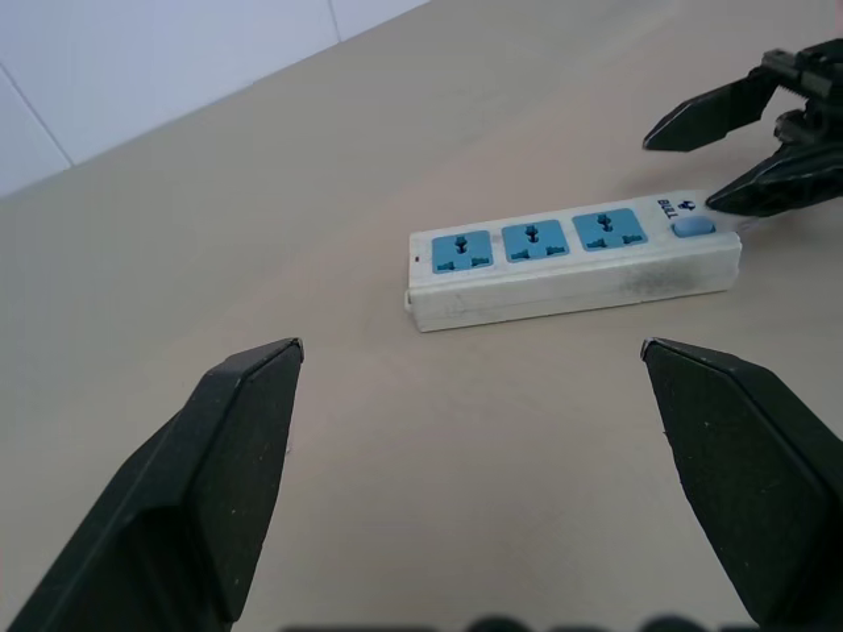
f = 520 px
The power strip is approximately 6 centimeters in width.
Relative to the camera, the power strip sits at a depth of 27 centimeters.
End to end, the power strip spans about 17 centimeters.
